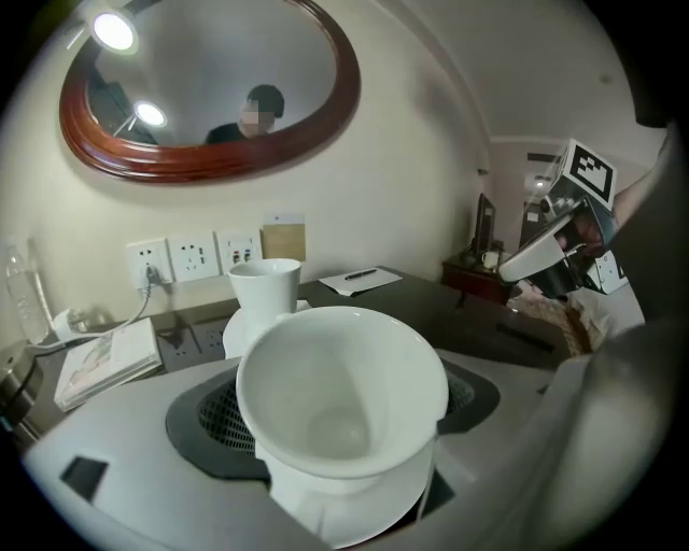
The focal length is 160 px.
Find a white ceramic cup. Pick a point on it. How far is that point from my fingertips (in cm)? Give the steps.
Where the fingertips would meet: at (352, 346), depth ≈ 11.0 cm
White ceramic cup: at (266, 285), depth ≈ 15.1 cm
Forward = object depth − fingertip depth = 15.1 − 11.0 = 4.1 cm
Right of the fingertips ≈ -8.1 cm
Down from the fingertips ≈ -4.0 cm
Total distance = √(forward² + right² + down²) = √(4.1² + (-8.1)² + (-4.0)²) = 9.9 cm
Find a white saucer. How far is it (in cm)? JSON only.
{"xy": [235, 343], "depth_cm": 17.1}
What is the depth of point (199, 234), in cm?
24.8
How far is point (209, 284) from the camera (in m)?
0.278
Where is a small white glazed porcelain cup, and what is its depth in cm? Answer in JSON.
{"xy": [342, 389], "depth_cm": 10.0}
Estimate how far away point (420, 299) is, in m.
0.326
